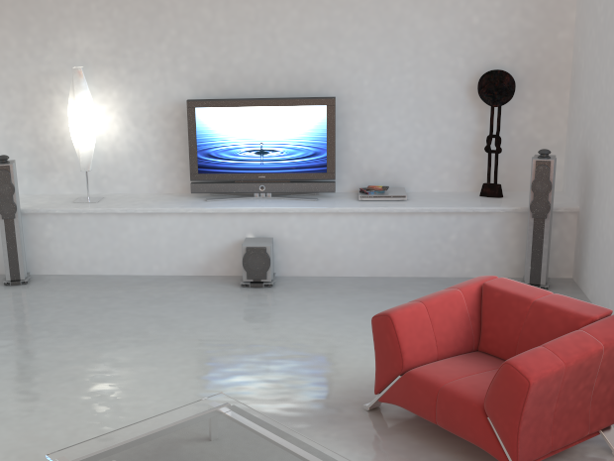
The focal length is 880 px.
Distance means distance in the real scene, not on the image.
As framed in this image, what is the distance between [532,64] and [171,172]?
3.45 metres

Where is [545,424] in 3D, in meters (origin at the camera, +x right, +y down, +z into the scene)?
(1.21, 0.99, 4.54)

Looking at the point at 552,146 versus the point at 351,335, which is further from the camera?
the point at 552,146

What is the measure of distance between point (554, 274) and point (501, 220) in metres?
0.68

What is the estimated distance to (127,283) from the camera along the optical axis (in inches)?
310

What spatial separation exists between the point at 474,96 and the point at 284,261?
228cm

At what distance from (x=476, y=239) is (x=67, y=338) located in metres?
3.64

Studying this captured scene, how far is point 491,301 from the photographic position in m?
5.34

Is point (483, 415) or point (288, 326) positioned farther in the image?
point (288, 326)

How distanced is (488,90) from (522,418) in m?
4.19

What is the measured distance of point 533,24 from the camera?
7.99 m

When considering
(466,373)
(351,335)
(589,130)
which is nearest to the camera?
(466,373)

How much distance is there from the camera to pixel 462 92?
26.8 ft

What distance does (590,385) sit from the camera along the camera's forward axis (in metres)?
4.69

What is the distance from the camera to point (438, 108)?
323 inches

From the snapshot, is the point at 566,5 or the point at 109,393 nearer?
the point at 109,393

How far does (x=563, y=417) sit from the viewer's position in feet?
15.2

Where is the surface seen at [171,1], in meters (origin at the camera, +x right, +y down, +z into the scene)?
(-1.24, -2.09, 8.06)

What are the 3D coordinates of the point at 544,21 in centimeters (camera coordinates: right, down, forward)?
(207, -183, 797)

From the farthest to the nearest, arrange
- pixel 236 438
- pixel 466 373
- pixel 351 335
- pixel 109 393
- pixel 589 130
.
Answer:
pixel 589 130 → pixel 351 335 → pixel 109 393 → pixel 466 373 → pixel 236 438

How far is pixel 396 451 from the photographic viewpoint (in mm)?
4890

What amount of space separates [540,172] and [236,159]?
2680 mm

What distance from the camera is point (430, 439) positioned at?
16.5 ft
